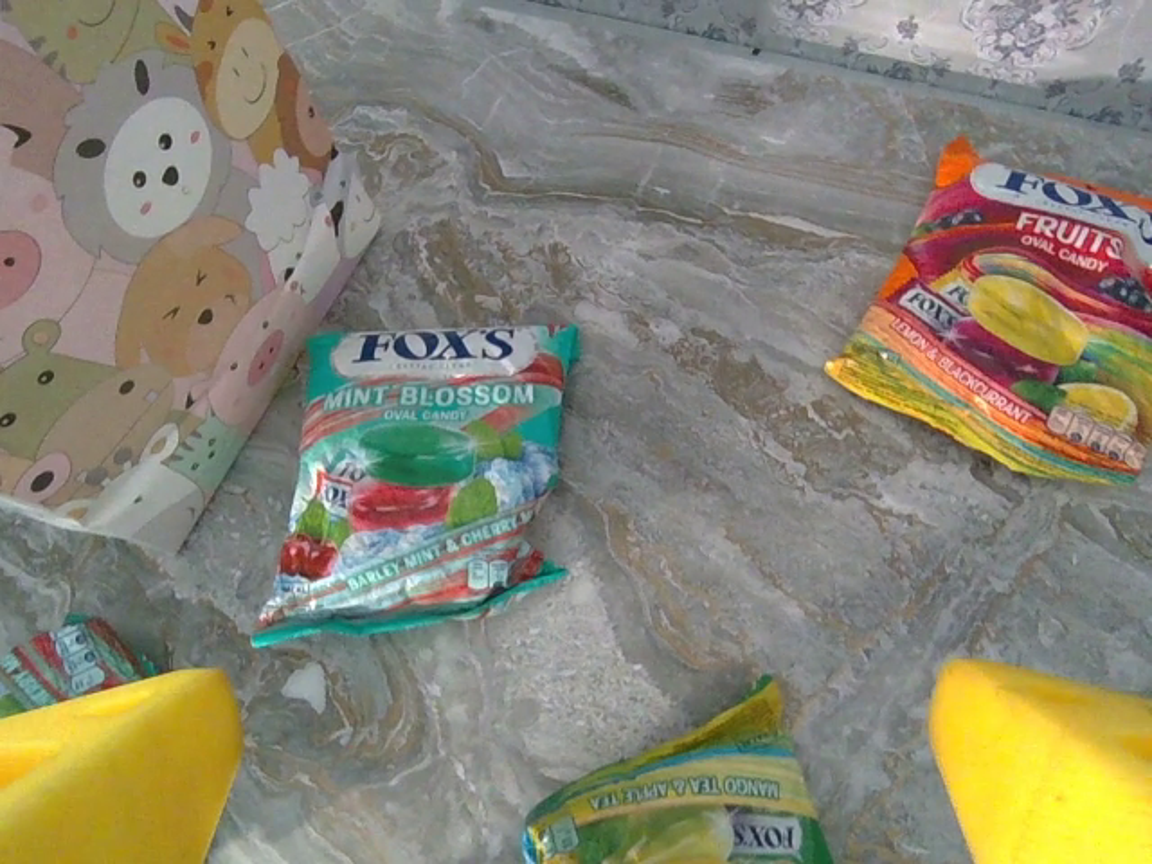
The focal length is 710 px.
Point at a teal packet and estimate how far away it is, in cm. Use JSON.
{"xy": [429, 459], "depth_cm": 30.1}
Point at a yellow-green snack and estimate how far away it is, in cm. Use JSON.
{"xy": [717, 796], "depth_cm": 24.5}
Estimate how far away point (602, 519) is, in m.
0.322
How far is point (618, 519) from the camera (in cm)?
32.1
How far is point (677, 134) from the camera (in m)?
0.401
